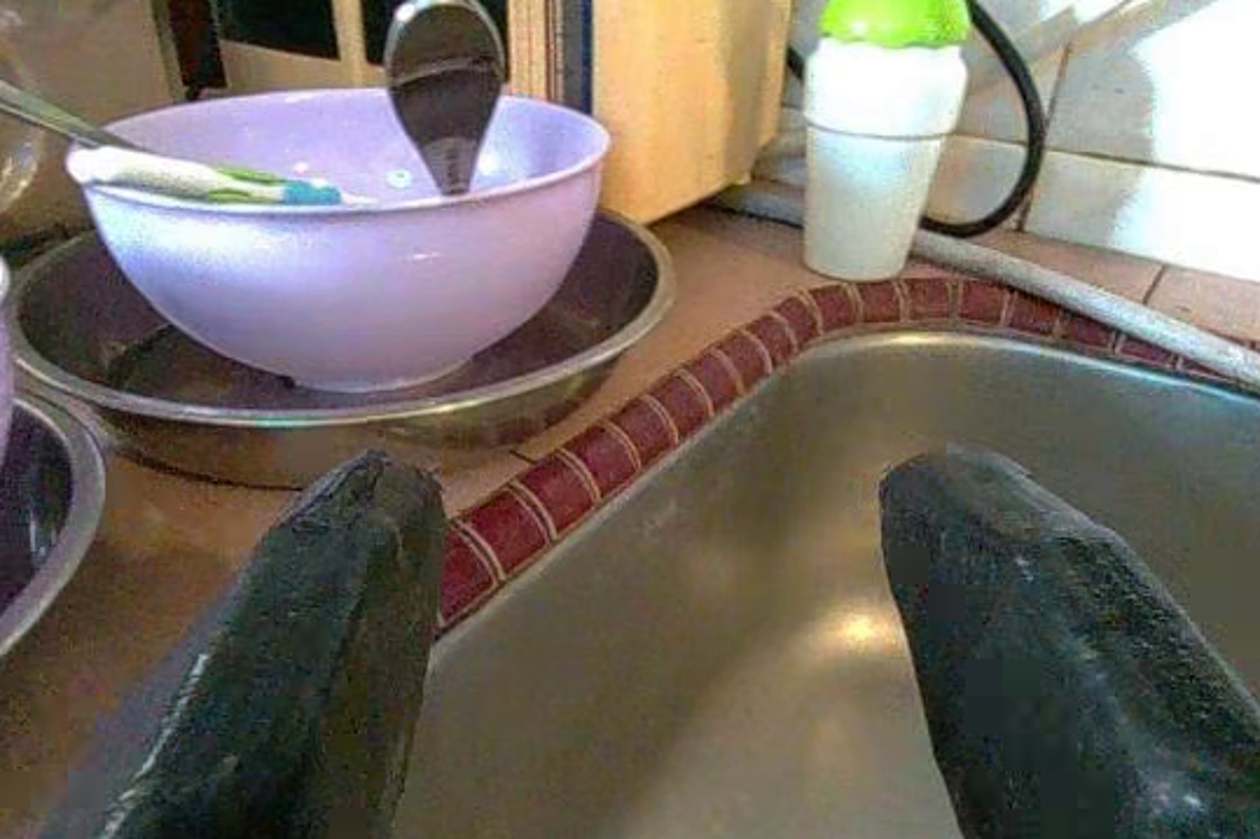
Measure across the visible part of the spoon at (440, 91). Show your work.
Real size ≈ 3.0 cm
Edges: (389, 91), (501, 91)
Size in the image = 501 - 389 = 112 px
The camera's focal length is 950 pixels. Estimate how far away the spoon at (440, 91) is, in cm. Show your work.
Distance from the camera = focal length * real size / size in the image = 950 * 3.0 / 112 = 25.4 cm
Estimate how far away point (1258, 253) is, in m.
0.358
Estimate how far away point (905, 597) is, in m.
0.096
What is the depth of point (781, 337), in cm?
32.1
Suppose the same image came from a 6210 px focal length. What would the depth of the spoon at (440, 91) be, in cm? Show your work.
Distance from the camera = focal length * real size / size in the image = 6210 * 3.0 / 112 = 166.3 cm
